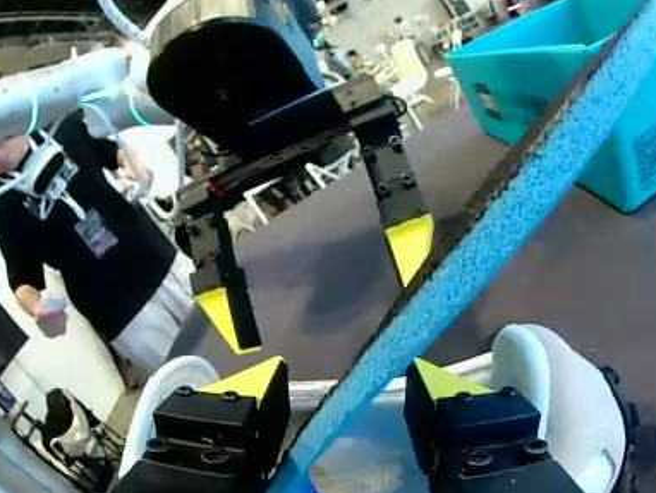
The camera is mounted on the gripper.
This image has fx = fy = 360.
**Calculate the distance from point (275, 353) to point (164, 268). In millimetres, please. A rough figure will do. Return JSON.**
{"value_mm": 765}

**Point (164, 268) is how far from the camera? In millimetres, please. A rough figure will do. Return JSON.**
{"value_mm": 1018}

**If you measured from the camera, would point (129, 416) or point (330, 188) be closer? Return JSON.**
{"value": "point (330, 188)"}

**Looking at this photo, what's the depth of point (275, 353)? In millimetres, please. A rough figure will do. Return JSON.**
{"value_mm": 392}

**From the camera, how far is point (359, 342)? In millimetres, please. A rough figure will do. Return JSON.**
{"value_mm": 322}

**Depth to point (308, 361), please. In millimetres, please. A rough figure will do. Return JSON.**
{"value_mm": 345}

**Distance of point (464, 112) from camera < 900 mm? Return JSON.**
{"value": true}

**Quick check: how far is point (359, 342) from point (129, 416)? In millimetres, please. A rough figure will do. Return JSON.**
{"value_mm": 2672}

